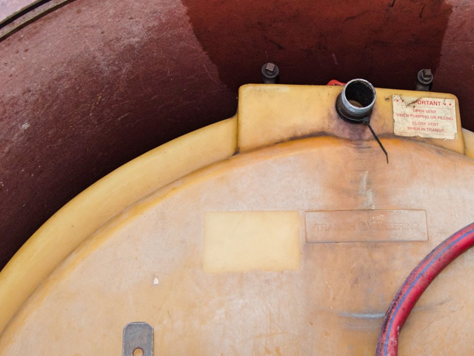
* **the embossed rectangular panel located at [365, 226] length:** 0.23 m
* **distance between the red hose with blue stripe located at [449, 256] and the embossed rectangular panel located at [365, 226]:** 0.18 m
